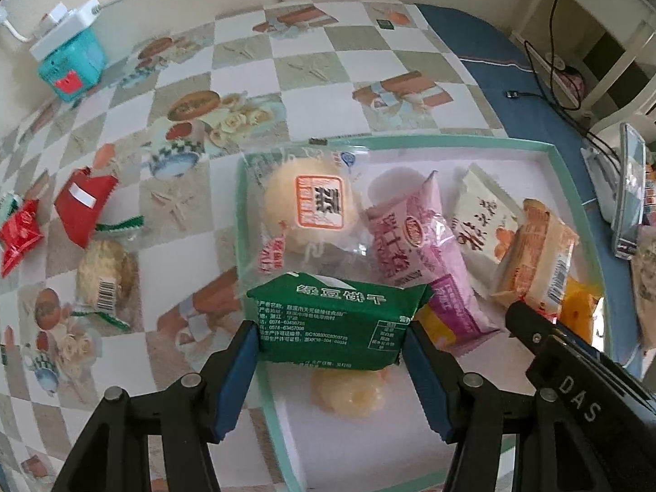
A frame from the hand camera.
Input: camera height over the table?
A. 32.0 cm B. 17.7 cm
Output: B. 17.7 cm
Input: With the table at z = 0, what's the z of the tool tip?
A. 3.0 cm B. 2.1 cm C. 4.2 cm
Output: C. 4.2 cm
